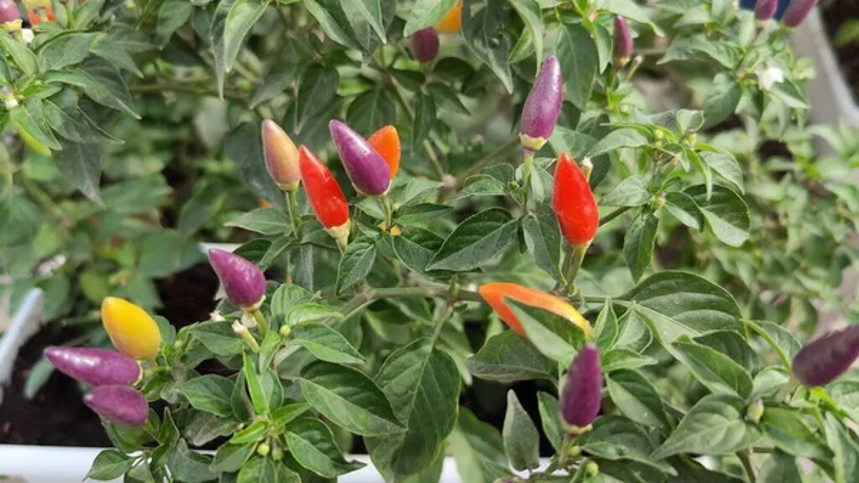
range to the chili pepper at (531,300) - 13 inches
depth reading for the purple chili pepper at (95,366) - 13 inches
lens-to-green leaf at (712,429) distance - 12 inches
